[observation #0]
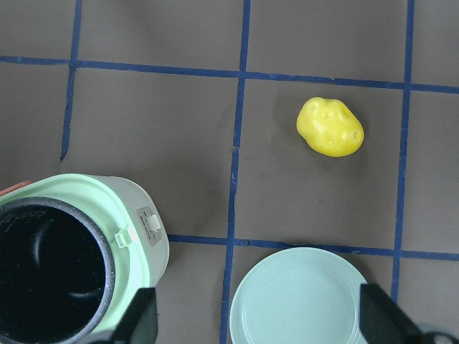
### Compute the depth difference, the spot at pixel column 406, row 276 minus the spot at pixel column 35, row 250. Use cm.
~7.6 centimeters

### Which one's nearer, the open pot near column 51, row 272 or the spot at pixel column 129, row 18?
the open pot near column 51, row 272

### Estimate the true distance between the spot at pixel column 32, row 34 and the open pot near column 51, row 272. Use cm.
~34.2 centimeters

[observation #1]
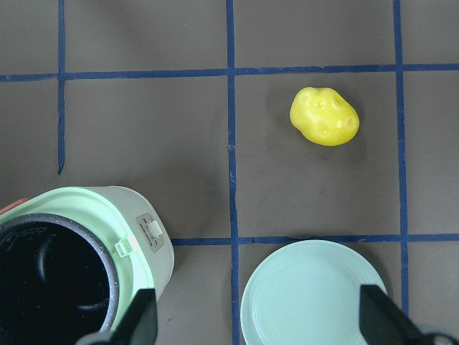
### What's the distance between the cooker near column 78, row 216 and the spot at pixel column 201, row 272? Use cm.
~21.8 centimeters

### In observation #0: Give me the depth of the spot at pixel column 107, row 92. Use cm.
~48.1 centimeters

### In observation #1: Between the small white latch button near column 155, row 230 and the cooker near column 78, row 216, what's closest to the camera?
the cooker

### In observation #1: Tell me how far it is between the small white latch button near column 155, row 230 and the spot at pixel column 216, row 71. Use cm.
~24.0 centimeters

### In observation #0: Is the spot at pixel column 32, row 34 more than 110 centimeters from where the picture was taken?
no

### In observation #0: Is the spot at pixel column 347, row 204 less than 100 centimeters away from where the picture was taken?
yes

